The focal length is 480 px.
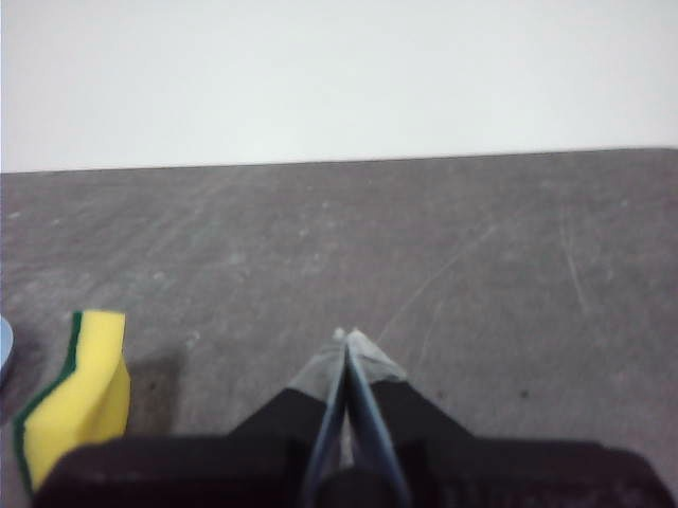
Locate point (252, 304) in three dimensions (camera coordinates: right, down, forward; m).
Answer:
(-0.082, 0.045, 0.415)

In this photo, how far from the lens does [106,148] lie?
79.3 cm

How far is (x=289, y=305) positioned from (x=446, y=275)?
0.473 feet

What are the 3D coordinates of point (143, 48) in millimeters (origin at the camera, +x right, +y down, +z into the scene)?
(-304, -306, 716)

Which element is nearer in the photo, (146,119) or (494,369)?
(494,369)

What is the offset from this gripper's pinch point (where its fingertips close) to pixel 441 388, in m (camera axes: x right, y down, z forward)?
(0.061, 0.063, 0.178)

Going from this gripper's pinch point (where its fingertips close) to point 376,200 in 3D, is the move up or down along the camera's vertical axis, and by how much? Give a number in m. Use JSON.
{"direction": "up", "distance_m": 0.093}

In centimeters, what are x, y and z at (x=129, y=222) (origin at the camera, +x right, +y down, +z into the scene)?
(-26.9, -3.7, 59.4)

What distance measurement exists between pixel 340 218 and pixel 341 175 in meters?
0.159

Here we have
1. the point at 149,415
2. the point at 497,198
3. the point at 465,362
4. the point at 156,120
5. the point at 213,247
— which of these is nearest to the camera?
the point at 149,415

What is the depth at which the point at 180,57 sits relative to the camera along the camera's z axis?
718 millimetres

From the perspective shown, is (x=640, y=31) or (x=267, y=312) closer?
(x=267, y=312)

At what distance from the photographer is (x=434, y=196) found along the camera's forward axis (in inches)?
23.86

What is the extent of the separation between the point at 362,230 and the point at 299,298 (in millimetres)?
146

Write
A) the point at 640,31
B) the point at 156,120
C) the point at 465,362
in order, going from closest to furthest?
the point at 465,362 < the point at 640,31 < the point at 156,120

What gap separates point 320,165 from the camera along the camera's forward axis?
0.754m

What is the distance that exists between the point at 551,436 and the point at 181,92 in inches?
27.33

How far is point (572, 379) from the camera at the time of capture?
0.311m

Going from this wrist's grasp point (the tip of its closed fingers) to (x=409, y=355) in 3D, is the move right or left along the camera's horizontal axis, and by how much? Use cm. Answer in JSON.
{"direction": "right", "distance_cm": 4.5}

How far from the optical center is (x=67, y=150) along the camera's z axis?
79.9 centimetres

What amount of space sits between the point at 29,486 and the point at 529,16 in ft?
2.418

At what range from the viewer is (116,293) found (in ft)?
1.457

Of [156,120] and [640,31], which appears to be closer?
[640,31]

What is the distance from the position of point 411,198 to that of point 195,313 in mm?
315

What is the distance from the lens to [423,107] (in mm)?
725

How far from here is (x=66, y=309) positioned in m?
0.427

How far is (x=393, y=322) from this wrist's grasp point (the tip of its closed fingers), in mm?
249
